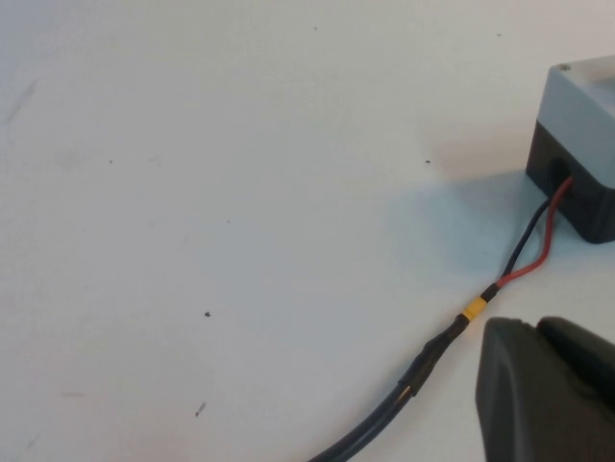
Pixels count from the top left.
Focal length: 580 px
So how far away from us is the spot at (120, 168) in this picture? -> It's about 40.2 cm away.
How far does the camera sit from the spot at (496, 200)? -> 32.6 cm.
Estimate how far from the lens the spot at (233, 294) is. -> The camera is 30.4 cm from the spot at (233, 294).
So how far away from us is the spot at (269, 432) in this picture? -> Somewhere near 24.6 cm.
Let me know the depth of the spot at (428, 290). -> I'd estimate 28.8 cm.
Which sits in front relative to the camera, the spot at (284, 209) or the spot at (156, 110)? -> Going with the spot at (284, 209).
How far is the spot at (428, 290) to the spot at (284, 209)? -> 10.3 cm or so.
